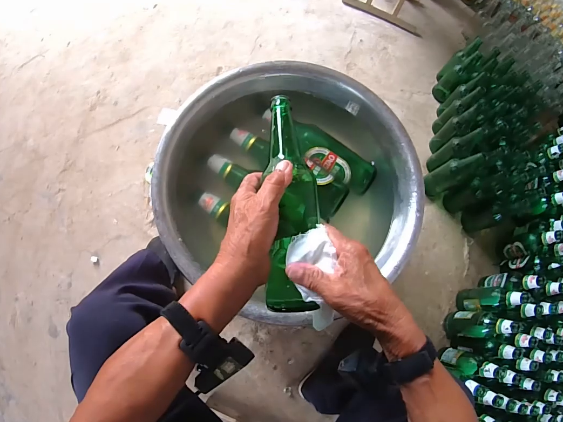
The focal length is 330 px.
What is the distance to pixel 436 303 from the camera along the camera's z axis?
86.9 centimetres

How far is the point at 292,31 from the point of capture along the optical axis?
3.263ft

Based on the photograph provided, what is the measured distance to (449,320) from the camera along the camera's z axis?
0.820 meters

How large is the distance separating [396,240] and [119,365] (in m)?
0.464

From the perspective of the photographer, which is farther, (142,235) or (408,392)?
(142,235)

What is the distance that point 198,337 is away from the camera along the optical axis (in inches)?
11.33

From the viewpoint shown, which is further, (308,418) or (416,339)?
(308,418)

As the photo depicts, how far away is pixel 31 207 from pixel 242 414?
811 mm

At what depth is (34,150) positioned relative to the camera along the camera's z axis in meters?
0.778

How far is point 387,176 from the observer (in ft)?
2.044

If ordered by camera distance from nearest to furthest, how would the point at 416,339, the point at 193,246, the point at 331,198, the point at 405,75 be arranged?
the point at 416,339 → the point at 193,246 → the point at 331,198 → the point at 405,75

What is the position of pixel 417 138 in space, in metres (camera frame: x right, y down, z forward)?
(0.433, -0.229, 0.969)

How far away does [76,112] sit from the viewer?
2.704 feet

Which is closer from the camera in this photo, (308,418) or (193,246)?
(193,246)

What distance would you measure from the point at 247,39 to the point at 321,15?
29.4 centimetres

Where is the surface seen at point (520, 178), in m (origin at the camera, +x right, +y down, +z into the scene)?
(0.657, -0.095, 0.729)

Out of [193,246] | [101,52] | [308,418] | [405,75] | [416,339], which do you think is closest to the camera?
[416,339]

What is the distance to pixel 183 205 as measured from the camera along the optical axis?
0.546 m

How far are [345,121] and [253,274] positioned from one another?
0.408m

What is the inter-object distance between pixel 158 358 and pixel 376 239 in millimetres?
469

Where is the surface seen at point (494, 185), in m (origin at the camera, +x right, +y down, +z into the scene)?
(0.547, -0.070, 0.720)

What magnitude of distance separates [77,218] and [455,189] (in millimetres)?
1041

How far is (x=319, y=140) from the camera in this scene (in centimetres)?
62.7
